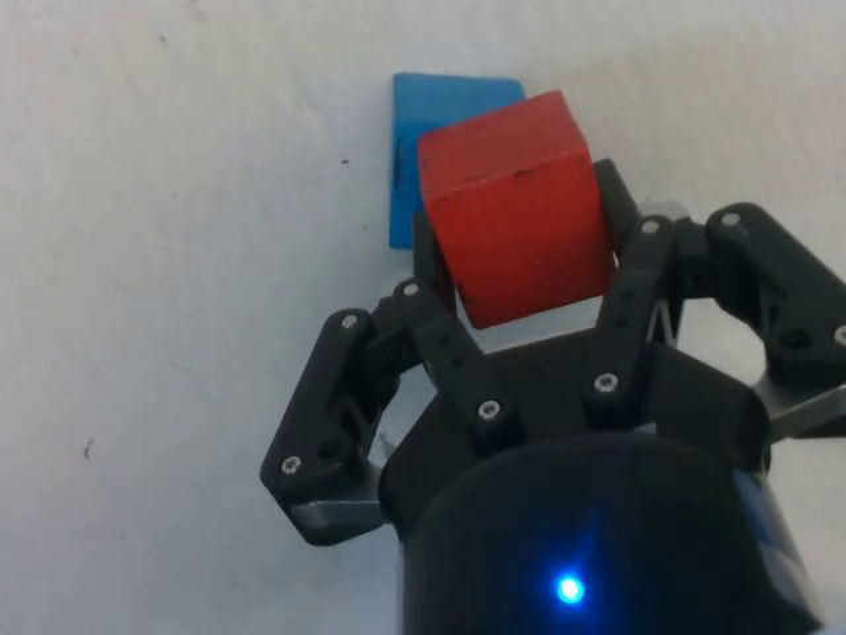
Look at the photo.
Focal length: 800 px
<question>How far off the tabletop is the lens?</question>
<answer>Roughly 0.306 m.</answer>
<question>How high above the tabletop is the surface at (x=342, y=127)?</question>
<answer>Roughly 0.000 m.</answer>
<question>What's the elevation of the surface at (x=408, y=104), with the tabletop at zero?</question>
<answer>Roughly 0.034 m.</answer>
